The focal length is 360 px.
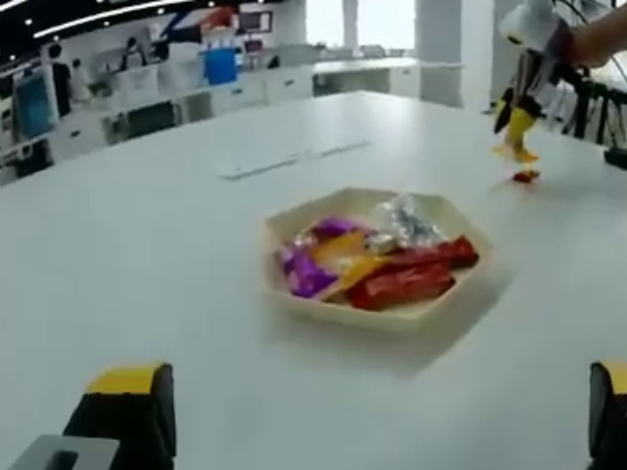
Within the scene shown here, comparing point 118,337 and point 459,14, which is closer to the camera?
point 118,337

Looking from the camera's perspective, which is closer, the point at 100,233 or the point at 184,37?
the point at 100,233

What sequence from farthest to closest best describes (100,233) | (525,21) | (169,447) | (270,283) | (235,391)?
(100,233) → (525,21) → (270,283) → (235,391) → (169,447)

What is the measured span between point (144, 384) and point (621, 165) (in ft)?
2.570

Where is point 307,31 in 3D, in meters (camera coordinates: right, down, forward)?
(-0.239, -3.649, 5.706)

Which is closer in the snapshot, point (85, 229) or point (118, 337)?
point (118, 337)

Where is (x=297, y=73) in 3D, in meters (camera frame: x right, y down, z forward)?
(-0.160, -1.240, 2.566)

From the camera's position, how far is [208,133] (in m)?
0.902

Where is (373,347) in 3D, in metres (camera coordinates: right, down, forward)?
(0.041, 0.081, 0.244)

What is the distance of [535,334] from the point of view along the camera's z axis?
0.736 ft

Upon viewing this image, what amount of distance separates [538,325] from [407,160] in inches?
15.93

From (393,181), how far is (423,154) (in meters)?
0.148

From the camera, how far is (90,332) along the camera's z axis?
0.276m

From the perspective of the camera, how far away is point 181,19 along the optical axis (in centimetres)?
560.2

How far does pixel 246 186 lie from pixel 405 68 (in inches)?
119.74

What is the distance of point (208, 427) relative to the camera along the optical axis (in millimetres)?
197

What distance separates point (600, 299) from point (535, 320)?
0.257 feet

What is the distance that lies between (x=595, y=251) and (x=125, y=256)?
0.537 metres

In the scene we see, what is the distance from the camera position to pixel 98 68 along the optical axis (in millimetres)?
5300

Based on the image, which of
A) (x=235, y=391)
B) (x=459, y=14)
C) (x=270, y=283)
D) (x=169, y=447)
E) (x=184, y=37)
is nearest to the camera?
(x=169, y=447)

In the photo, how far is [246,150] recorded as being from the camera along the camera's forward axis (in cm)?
71.3

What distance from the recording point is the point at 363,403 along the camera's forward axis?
20.4 centimetres

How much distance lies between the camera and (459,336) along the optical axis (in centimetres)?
23.9
